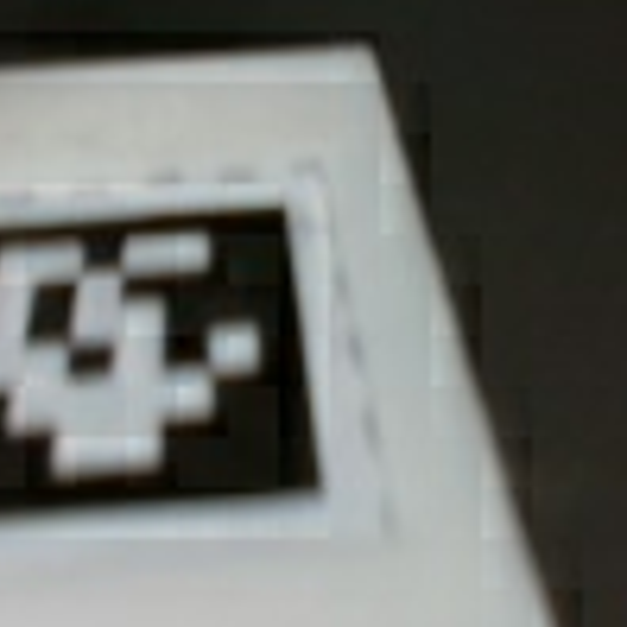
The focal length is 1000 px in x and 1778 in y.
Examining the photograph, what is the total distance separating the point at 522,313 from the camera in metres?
0.145

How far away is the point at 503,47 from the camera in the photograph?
0.445 ft

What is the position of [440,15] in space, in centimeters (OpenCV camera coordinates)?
(1.7, -2.2, 13.4)

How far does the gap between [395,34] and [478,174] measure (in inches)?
0.64

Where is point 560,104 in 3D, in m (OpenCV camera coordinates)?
(0.033, -0.016, 0.138)

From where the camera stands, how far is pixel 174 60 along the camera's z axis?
13.3 centimetres

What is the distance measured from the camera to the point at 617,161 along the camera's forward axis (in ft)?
0.461

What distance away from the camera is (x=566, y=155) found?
14.0 cm

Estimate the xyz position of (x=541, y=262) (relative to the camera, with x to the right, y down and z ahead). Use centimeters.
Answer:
(3.2, -0.4, 14.3)

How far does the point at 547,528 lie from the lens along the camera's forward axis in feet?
0.503

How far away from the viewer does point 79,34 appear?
132 mm

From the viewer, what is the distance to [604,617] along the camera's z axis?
0.516 ft

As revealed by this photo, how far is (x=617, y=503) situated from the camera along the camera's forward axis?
15.3cm
